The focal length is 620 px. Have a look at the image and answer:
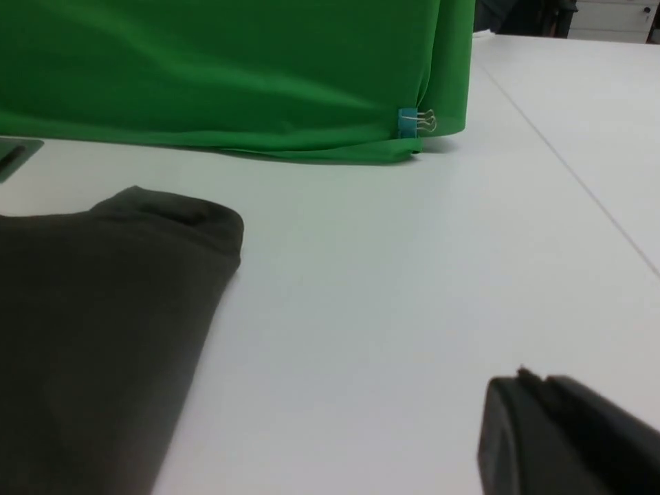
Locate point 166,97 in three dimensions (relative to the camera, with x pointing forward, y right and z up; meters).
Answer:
(0.595, -0.157, 0.145)

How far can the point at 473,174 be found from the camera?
0.598 metres

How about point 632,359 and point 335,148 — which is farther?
point 335,148

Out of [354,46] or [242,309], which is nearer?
[242,309]

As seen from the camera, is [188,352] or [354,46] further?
[354,46]

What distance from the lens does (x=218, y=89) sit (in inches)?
23.30

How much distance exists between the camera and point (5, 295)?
1.122 feet

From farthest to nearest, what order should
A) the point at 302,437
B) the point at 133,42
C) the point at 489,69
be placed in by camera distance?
the point at 489,69 > the point at 133,42 > the point at 302,437

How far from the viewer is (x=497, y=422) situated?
4.45 inches

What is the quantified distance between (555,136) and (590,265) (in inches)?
10.59

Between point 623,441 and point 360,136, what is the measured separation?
1.785 ft

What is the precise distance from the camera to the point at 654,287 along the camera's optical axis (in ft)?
1.488

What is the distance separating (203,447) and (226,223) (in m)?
0.195

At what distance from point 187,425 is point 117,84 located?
39.1 cm

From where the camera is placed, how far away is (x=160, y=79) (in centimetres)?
58.4

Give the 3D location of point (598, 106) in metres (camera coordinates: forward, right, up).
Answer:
(0.799, 0.331, 0.174)

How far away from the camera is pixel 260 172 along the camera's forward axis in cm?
57.0

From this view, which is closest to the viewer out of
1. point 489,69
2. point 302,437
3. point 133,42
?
point 302,437

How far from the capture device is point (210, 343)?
0.364 meters

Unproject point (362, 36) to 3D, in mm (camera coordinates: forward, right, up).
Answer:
(573, 29, 192)

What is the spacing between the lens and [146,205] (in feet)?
1.467

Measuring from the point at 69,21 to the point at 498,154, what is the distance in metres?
0.428

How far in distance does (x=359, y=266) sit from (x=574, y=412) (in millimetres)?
339
